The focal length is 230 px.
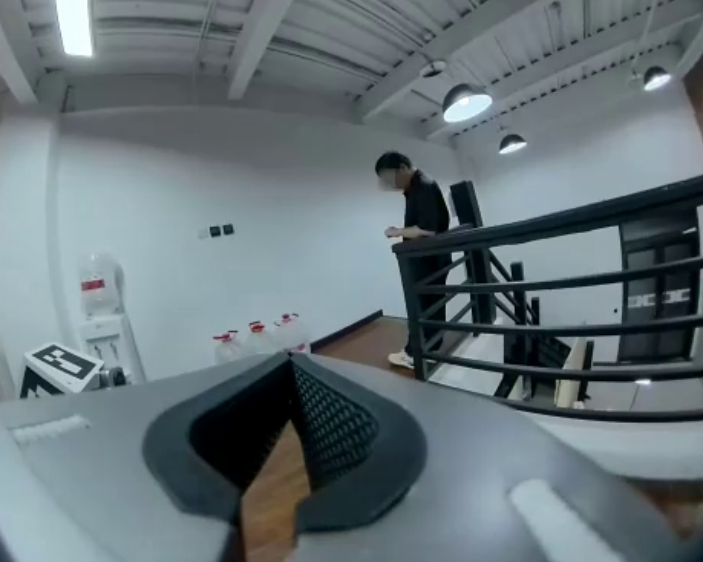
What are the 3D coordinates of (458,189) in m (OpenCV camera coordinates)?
(0.914, -0.720, 1.804)

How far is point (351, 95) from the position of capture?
8.471ft

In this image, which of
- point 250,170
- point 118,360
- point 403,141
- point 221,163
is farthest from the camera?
point 403,141

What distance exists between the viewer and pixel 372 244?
294.1cm

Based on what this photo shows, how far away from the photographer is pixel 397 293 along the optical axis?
330.1 cm

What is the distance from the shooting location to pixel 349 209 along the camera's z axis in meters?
2.683

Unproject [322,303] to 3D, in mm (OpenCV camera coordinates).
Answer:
(-304, 249, 2479)

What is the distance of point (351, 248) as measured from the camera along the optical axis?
8.891 ft

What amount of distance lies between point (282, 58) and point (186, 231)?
6.501 feet

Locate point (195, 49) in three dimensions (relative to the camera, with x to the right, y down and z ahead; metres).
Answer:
(-1.232, -1.962, 1.054)

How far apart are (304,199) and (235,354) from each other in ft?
5.331

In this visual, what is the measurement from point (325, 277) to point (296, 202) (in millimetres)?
858

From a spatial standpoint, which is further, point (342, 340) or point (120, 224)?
point (342, 340)

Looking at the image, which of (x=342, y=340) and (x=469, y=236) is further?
(x=342, y=340)

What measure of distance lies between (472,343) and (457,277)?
212.3cm

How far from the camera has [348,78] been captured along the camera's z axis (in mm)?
2201

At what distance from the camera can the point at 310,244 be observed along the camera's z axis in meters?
2.342

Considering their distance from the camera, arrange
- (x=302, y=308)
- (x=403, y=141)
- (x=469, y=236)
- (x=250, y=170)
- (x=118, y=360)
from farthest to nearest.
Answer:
1. (x=403, y=141)
2. (x=302, y=308)
3. (x=250, y=170)
4. (x=118, y=360)
5. (x=469, y=236)

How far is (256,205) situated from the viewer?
6.349 ft

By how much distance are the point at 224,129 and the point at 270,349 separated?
2.075 m

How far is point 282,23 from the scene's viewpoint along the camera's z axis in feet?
3.835

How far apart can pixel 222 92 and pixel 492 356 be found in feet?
11.118

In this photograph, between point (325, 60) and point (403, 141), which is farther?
point (403, 141)
